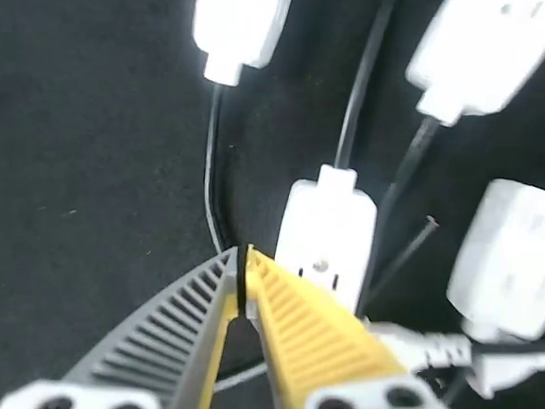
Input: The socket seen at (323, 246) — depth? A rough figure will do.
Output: I'd estimate 14 cm.
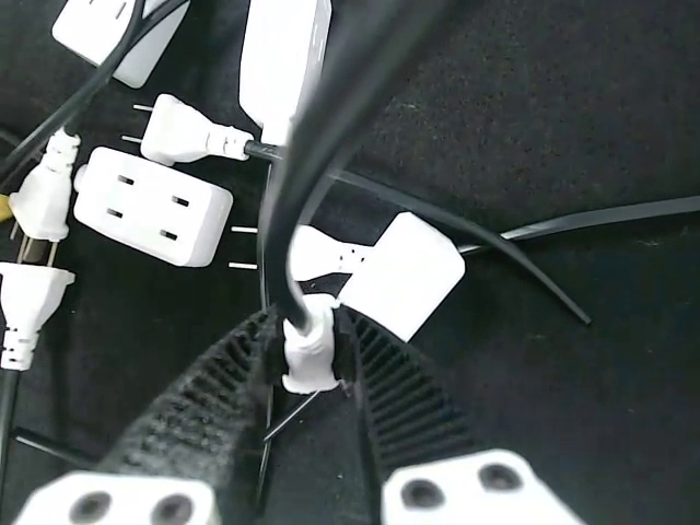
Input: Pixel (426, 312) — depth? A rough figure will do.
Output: I'd estimate 16 cm.
